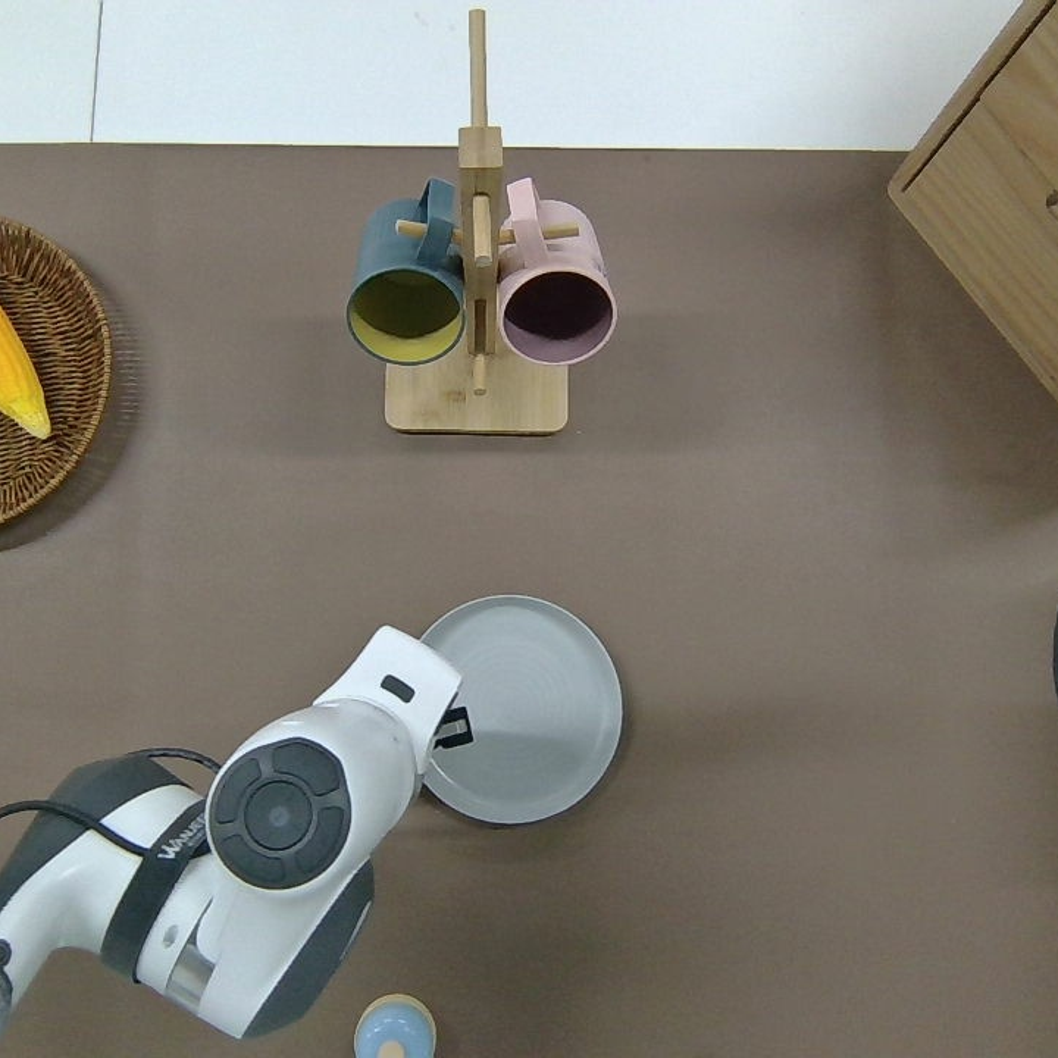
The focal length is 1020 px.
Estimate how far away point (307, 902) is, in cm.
50.1
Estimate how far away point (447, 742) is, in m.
0.757
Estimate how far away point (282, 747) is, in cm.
49.8
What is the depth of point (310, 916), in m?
0.516
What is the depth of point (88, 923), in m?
0.522
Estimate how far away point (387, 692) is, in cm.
63.3
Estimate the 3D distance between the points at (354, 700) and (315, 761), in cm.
12.7
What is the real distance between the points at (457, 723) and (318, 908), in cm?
24.5
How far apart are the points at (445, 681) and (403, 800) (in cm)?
7.8
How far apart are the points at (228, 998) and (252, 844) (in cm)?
9.3
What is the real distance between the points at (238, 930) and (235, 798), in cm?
6.9
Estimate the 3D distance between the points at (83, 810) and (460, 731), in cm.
28.7
